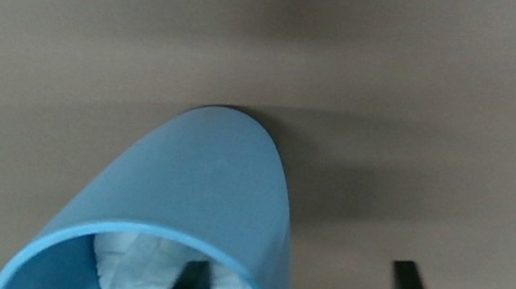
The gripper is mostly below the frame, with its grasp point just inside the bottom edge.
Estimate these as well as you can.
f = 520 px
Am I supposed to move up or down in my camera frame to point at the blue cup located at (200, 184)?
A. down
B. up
B.

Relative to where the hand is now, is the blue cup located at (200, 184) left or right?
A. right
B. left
B.

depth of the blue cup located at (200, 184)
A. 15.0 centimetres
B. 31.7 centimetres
A.

